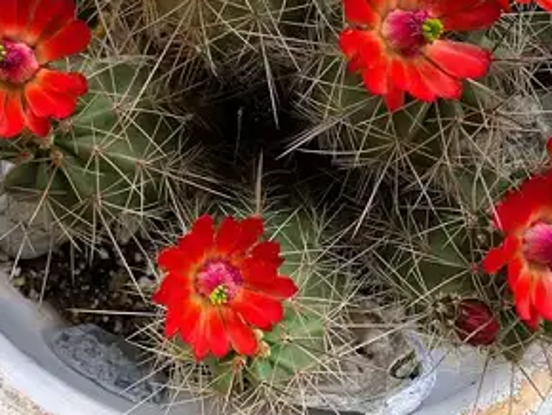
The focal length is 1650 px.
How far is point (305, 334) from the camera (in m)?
0.69
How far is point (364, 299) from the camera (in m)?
0.72
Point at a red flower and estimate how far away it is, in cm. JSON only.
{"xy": [415, 23], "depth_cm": 57.8}
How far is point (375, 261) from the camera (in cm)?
73.5
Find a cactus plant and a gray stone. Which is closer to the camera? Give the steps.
Cactus plant: at (313, 0), depth ≈ 65.8 cm
Gray stone: at (381, 375), depth ≈ 77.0 cm
Compare the depths: 65.8 < 77.0
Answer: cactus plant
